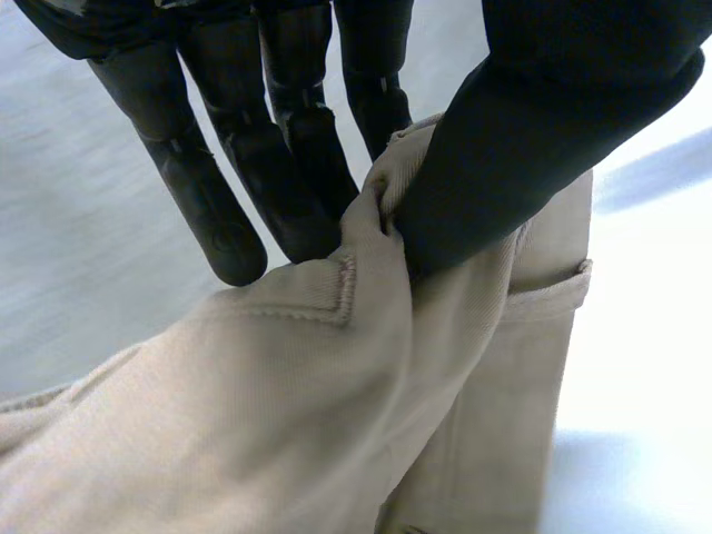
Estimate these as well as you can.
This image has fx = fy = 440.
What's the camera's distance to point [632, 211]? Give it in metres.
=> about 0.319 metres
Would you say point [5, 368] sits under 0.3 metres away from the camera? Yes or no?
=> no
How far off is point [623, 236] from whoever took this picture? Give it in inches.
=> about 12.0 inches
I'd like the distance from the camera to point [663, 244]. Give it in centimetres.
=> about 27.2 centimetres
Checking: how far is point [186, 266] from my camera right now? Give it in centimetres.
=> about 60.1 centimetres
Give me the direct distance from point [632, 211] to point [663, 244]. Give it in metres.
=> about 0.056 metres
